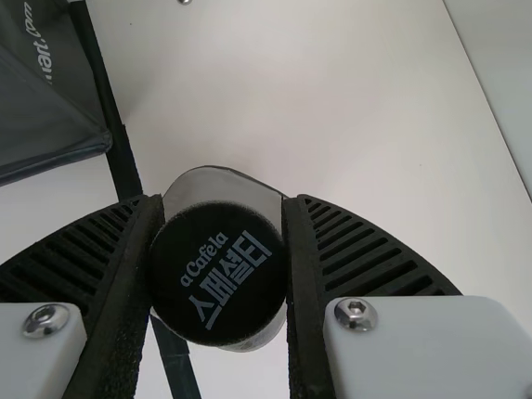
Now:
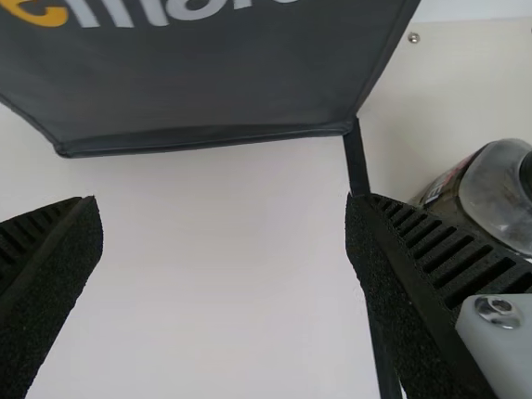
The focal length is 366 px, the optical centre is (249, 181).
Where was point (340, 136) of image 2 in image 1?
[103, 155]
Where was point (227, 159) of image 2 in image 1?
out of view
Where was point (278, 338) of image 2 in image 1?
out of view
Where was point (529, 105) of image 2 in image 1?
[333, 61]
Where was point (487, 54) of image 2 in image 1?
[279, 2]
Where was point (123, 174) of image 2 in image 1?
out of view
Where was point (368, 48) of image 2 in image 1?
out of view
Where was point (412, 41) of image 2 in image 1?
[183, 2]
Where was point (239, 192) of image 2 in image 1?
out of view
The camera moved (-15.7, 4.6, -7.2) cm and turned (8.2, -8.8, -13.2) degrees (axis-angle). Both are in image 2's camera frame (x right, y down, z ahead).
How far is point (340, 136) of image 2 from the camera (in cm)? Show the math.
In image 1: (103, 155)
Lens distortion: small
Without the rotation = (103, 155) rotated by (-8.2, 8.8, 13.2) degrees = (168, 182)
Shift in x = 168 − 340 = -172 px
Pixels from centre = 168 − 249 = -81 px
Depth = (focal length × move right − pixels from centre × move ahead) ÷ shift = (366 × (-15.7) − (-81) × (-7.2)) ÷ (-172) = (-5746.2 − 583.2) ÷ (-172) = -6329.4 ÷ (-172) = 36.8 cm
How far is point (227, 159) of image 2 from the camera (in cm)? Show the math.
In image 1: out of view, so can't triangulate
Estimated depth ≈ 36.0 cm
